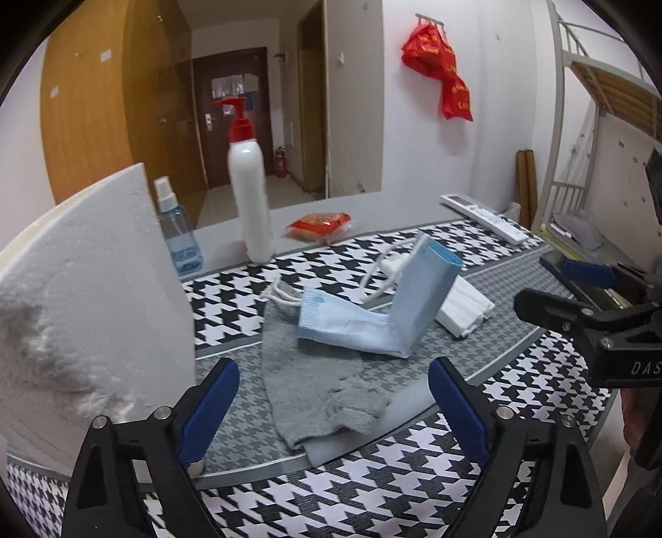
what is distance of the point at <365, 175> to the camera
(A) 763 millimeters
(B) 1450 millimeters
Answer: (B) 1450 millimeters
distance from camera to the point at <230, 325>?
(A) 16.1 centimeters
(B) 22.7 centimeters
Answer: (B) 22.7 centimeters
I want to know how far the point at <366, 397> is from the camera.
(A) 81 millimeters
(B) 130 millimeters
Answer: (B) 130 millimeters
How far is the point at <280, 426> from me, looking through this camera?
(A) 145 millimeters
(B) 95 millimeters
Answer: (A) 145 millimeters
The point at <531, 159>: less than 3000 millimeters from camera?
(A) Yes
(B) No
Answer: (A) Yes
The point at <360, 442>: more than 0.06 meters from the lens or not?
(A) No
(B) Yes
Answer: (B) Yes
